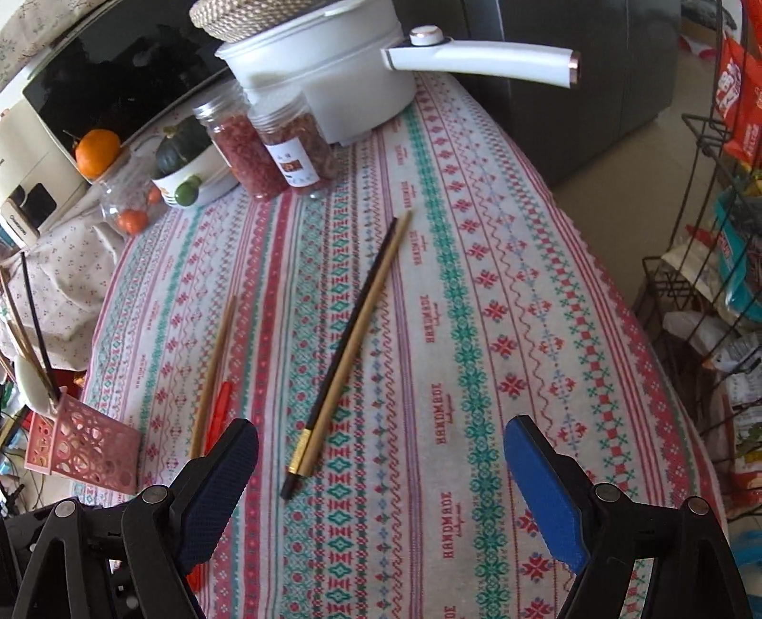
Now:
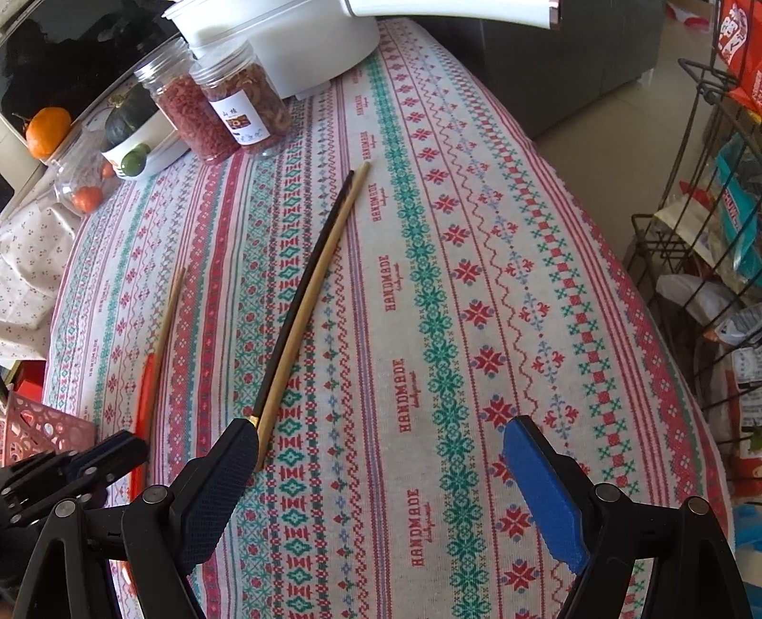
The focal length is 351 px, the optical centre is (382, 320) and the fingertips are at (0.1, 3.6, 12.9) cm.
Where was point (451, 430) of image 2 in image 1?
[479, 443]
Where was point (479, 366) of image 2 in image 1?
[504, 390]
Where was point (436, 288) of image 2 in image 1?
[469, 325]
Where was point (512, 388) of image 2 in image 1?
[531, 408]
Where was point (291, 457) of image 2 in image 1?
[340, 465]
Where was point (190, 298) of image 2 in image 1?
[244, 324]
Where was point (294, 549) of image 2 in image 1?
[336, 546]
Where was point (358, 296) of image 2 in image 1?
[402, 329]
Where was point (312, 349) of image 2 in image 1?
[360, 373]
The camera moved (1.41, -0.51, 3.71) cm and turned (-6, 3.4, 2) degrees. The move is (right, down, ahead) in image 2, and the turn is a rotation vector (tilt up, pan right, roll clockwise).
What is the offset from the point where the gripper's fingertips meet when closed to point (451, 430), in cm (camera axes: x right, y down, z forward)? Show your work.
In image 1: (479, 443)
Lens distortion: too large to triangulate
Depth by eye ~ 17.1 cm
Right of the camera ~ 3.5 cm
Down from the camera ~ 5.6 cm
Offset = (right, down, depth) - fingertips = (3.5, 5.6, 17.1) - (0.1, 3.6, 12.9) = (3.4, 2.0, 4.2) cm
Between the fingers? no
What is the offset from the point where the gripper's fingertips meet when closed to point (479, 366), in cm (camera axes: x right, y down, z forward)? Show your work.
In image 1: (504, 390)
Lens distortion: too large to triangulate
Depth by eye ~ 18.1 cm
Right of the camera ~ 5.2 cm
Down from the camera ~ 2.5 cm
Offset = (right, down, depth) - fingertips = (5.2, 2.5, 18.1) - (0.1, 3.6, 12.9) = (5.1, -1.1, 5.2) cm
Between the fingers? no
